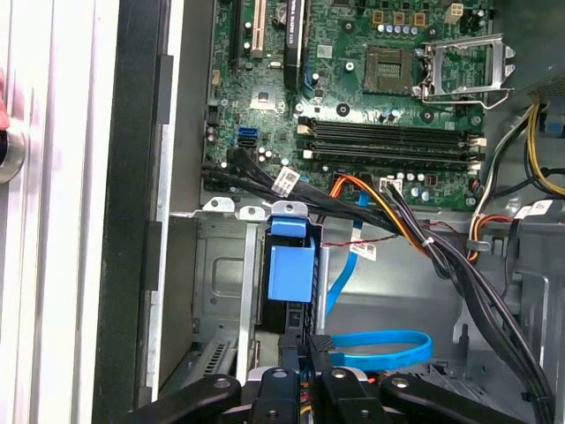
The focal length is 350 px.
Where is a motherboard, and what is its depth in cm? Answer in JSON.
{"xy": [316, 79], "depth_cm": 30.0}
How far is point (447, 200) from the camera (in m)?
0.309
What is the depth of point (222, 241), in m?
0.325
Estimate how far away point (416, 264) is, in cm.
32.6
